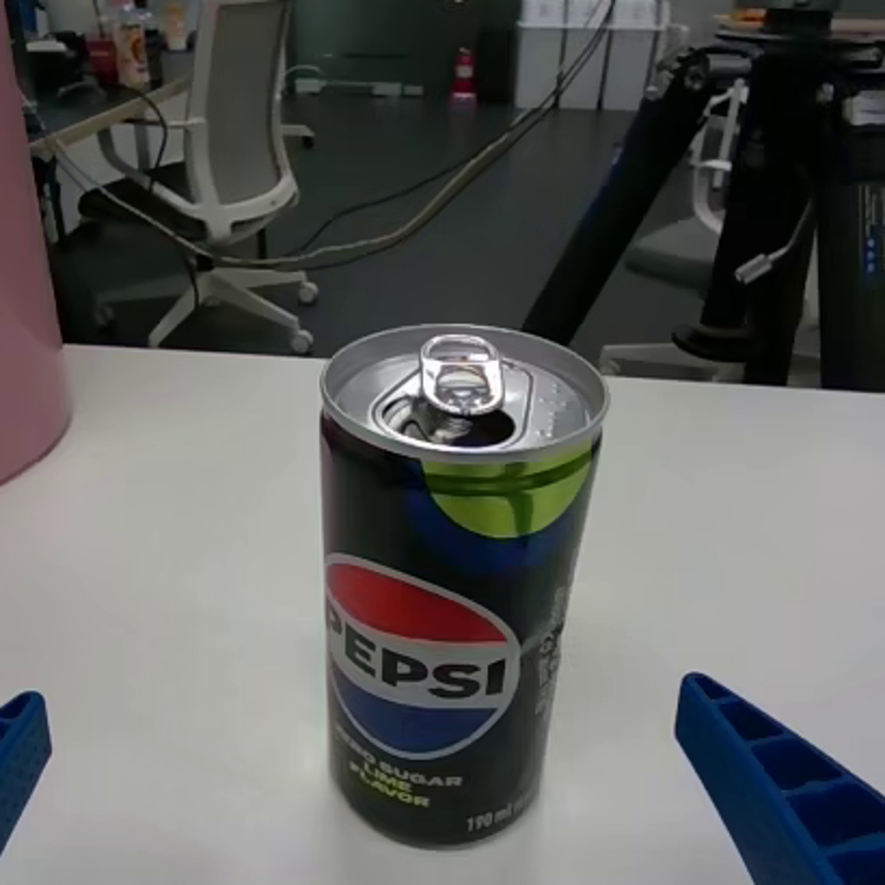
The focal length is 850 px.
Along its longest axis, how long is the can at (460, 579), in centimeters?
11.2 centimeters
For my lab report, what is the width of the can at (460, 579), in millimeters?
47 millimeters
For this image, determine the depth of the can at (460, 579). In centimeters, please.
14.6 centimeters
